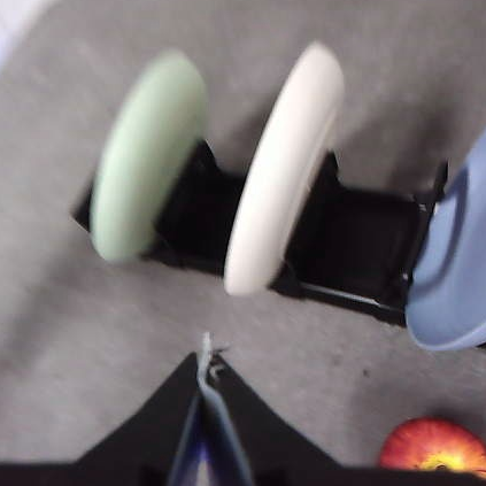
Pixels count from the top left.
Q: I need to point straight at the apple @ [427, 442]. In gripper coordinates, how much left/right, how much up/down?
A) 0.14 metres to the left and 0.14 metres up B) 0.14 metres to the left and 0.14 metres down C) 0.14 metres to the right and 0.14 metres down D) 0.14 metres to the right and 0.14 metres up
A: C
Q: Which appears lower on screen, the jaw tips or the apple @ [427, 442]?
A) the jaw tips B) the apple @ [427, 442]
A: B
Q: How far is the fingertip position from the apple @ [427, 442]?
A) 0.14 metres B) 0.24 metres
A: B
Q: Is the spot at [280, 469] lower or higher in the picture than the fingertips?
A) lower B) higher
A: A
